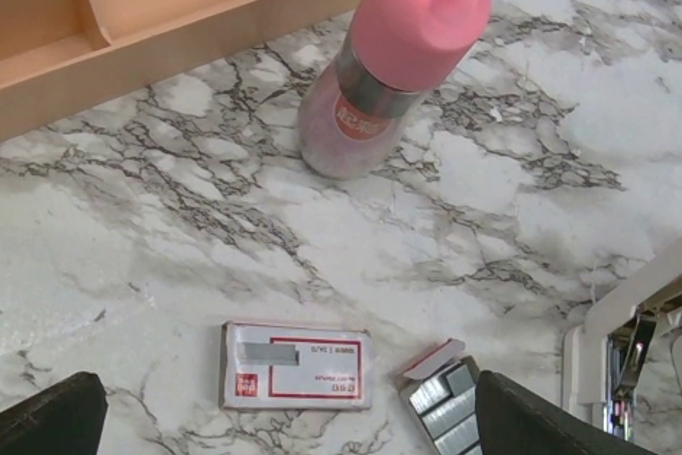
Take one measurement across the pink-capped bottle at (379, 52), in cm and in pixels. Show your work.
Physical span ≈ 3.8 cm
Edge pixels: (347, 34), (437, 85)
Apparent span = sqrt((437 - 347)^2 + (85 - 34)^2) = 103 px
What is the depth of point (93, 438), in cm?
14.2
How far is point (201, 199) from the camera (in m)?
0.302
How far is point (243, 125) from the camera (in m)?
0.314
